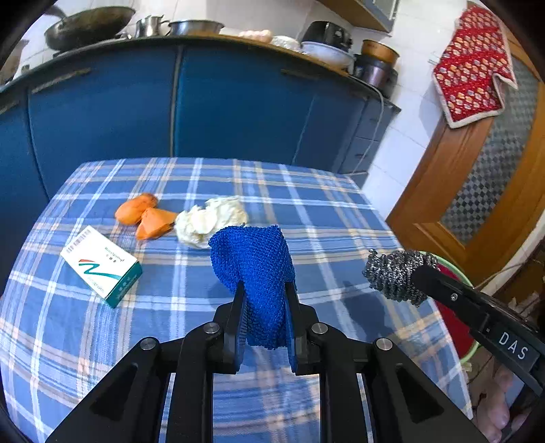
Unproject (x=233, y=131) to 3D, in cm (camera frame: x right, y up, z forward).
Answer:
(-10.1, 29.6, 56.0)

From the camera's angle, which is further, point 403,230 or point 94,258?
point 403,230

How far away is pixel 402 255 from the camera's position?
0.478ft

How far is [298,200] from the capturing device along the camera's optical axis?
31.2 cm

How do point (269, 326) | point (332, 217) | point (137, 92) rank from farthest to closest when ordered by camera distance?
point (137, 92)
point (332, 217)
point (269, 326)

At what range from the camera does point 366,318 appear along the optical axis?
0.19m

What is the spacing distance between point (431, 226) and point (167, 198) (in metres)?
1.36

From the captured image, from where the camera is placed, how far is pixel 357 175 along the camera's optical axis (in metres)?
1.23

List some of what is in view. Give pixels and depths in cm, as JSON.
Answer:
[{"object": "blue knitted cloth", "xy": [253, 266], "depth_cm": 11.1}, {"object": "medicine box", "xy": [102, 264], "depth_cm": 14.6}, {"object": "checked tablecloth", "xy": [324, 211], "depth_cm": 30.6}, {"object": "steel scourer", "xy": [396, 276], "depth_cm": 13.8}, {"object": "crumpled white paper ball", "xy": [211, 219], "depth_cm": 18.2}]

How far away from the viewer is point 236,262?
12.1 centimetres

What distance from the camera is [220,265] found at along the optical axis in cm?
12.8

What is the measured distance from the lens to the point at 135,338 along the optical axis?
0.424 feet

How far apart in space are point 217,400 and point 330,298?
0.469ft

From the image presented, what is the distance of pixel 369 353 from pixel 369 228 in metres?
0.27

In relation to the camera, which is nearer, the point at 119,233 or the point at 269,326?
the point at 269,326

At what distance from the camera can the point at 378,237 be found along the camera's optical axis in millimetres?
292

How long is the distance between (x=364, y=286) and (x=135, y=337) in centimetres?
23.5

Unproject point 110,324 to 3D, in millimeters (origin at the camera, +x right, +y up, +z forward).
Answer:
(-134, -78, 128)
